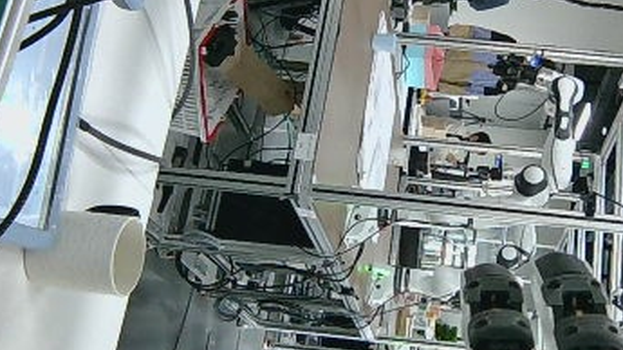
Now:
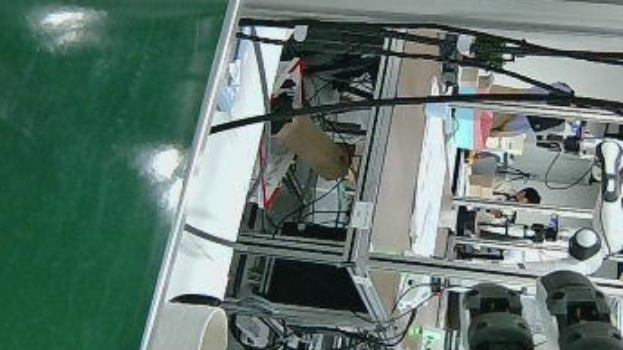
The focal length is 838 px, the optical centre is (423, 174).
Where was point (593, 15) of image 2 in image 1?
out of view
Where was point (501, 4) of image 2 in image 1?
out of view
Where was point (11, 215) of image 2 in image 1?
out of view
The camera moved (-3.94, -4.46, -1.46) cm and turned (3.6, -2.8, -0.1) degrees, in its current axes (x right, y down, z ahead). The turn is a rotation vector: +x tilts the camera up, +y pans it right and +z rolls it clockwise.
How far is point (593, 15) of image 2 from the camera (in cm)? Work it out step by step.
Same point in image 1: out of view, so can't triangulate
Depth ≈ 48.4 cm
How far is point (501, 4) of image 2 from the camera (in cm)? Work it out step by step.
Same point in image 1: out of view, so can't triangulate
Depth ≈ 49.2 cm
